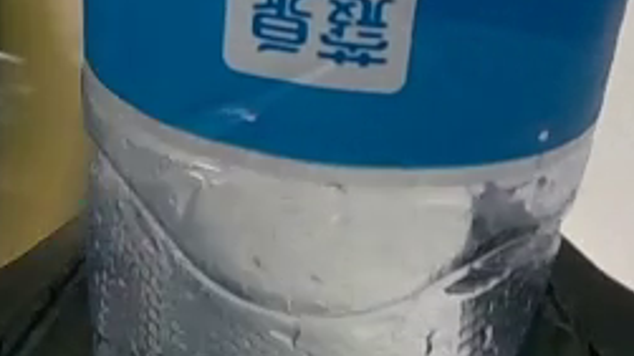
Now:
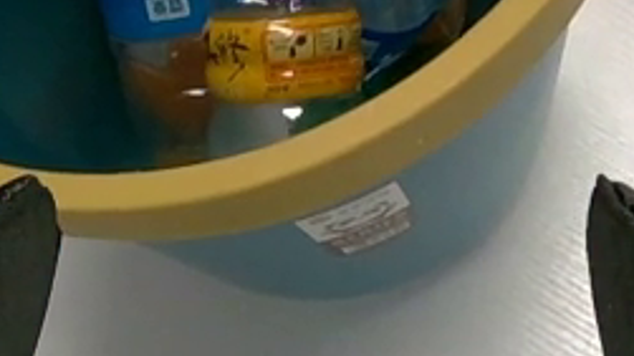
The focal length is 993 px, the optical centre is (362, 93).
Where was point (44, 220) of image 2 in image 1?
on the gripper
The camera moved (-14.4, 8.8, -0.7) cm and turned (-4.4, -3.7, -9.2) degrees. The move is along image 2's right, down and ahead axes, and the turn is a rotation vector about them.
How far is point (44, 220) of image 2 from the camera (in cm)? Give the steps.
Same point in image 1: it moves with the camera, so can't triangulate
Depth by eye ≈ 14.5 cm
